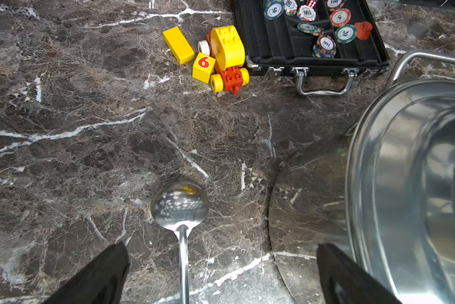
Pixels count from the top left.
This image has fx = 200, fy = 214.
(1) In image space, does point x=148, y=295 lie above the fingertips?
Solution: Nope
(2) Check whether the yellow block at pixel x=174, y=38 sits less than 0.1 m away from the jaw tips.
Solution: Nope
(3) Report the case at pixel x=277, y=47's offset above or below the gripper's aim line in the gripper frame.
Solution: Up by 0.067 m
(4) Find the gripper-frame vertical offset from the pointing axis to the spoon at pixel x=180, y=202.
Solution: Down by 0.082 m
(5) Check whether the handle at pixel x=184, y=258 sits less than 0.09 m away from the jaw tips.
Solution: Nope
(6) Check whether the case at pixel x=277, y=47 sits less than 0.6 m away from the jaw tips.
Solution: Yep
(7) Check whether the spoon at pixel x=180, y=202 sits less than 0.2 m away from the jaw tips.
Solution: Yep
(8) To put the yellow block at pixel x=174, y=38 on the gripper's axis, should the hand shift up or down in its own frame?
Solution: Up
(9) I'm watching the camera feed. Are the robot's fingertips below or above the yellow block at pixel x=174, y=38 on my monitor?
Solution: Below
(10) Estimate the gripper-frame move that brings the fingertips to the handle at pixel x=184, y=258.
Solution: Left by 0.043 m, down by 0.130 m and forward by 0.084 m
